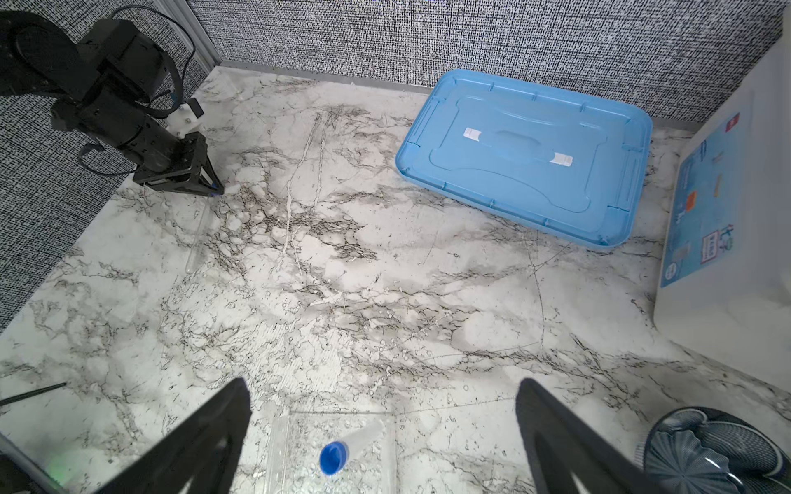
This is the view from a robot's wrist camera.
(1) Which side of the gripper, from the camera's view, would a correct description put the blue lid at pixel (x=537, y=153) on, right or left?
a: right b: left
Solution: a: right
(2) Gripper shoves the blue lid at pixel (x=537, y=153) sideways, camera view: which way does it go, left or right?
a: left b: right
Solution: b: right
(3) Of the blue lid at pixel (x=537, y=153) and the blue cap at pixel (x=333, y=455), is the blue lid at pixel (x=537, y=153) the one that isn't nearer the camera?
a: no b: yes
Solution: b: yes
